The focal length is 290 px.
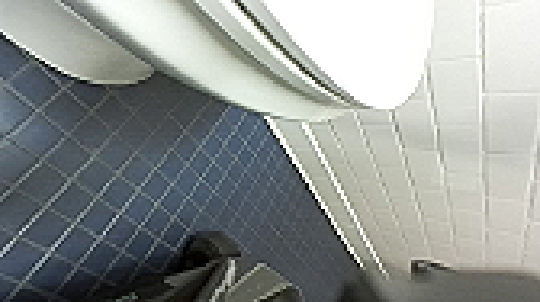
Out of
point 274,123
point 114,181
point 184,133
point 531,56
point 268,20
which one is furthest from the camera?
point 274,123

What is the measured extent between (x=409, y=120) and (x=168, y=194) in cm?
52.3

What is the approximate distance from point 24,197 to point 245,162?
46.1 centimetres

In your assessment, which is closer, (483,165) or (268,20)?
(268,20)

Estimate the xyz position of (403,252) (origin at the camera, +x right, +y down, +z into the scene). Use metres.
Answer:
(0.530, 0.363, 1.103)

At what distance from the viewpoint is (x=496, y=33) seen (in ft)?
1.307

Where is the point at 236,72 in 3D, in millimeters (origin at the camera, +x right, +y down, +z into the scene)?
(-18, -54, 181)

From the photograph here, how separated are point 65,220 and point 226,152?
1.172ft

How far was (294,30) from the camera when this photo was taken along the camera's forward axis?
140mm

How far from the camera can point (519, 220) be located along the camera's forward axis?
673mm

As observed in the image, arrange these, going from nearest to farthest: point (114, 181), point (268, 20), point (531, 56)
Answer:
point (268, 20) < point (531, 56) < point (114, 181)

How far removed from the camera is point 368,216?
1012mm

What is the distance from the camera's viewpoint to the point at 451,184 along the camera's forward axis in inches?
26.99

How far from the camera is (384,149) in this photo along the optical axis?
69.9 cm

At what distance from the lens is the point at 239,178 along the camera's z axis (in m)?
0.750

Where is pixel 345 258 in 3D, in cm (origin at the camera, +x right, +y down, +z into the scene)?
(35.0, 44.1, 125.8)

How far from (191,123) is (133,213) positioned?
0.220 metres

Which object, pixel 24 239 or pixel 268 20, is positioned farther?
pixel 24 239

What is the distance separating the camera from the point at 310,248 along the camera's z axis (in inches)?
40.51

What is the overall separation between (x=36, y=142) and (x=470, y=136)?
751mm

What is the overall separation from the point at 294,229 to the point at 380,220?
304 millimetres

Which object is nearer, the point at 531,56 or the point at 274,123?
the point at 531,56

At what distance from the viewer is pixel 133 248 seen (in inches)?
21.42
